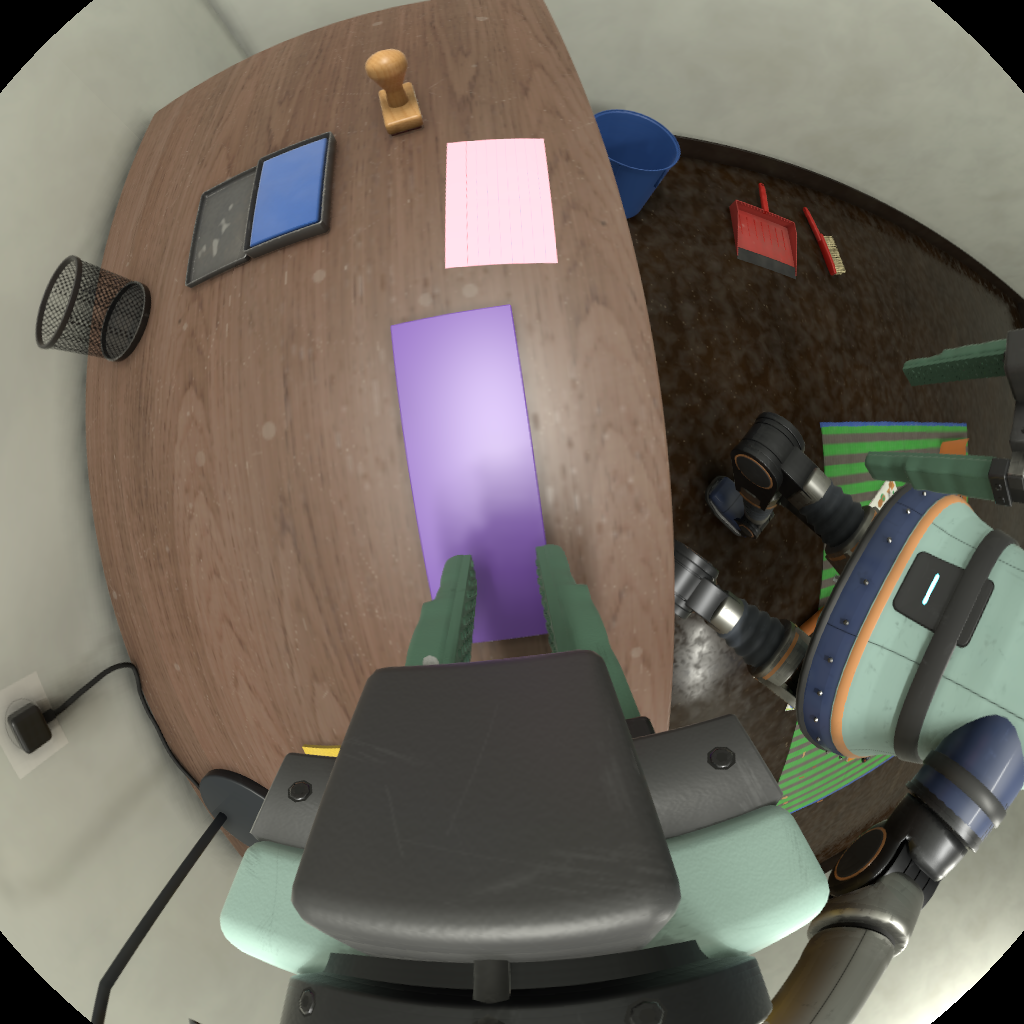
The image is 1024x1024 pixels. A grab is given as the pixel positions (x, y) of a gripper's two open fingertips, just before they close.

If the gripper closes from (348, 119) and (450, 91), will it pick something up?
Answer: No

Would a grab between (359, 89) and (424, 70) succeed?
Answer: Yes

